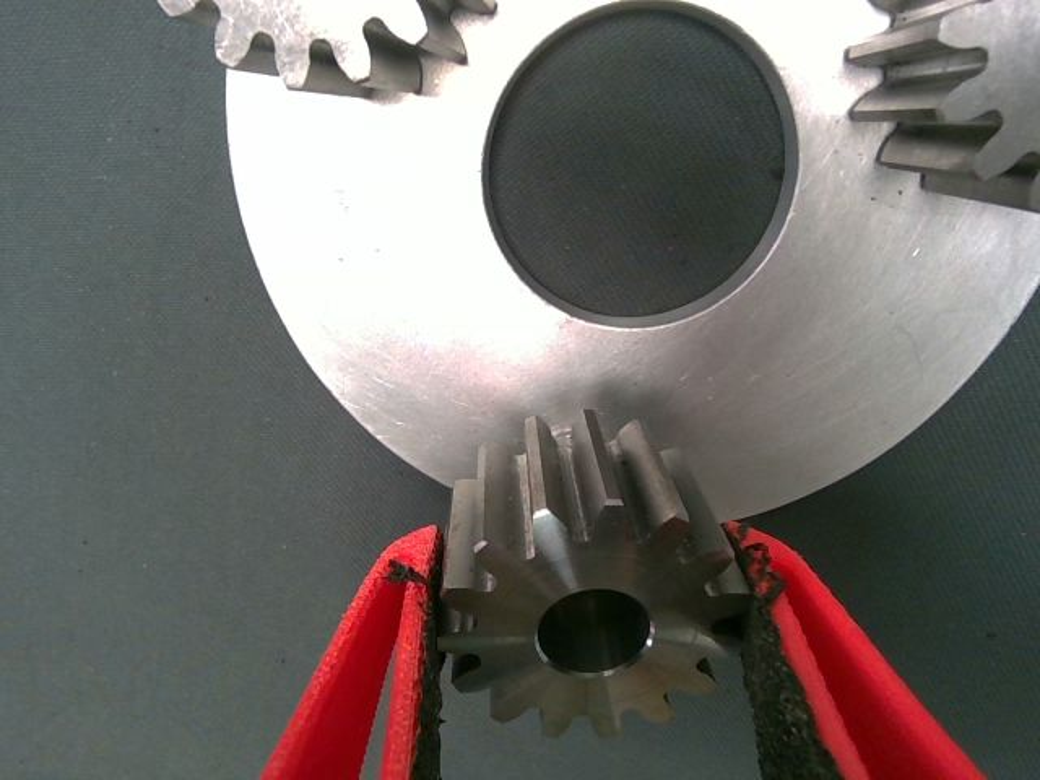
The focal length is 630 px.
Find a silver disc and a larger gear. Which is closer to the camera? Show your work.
Silver disc: at (389, 309), depth ≈ 11.6 cm
Larger gear: at (584, 600), depth ≈ 8.7 cm
Compare the depths: 8.7 < 11.6
Closer: larger gear
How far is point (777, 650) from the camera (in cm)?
7.2
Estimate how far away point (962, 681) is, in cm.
15.0
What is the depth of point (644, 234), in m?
0.115
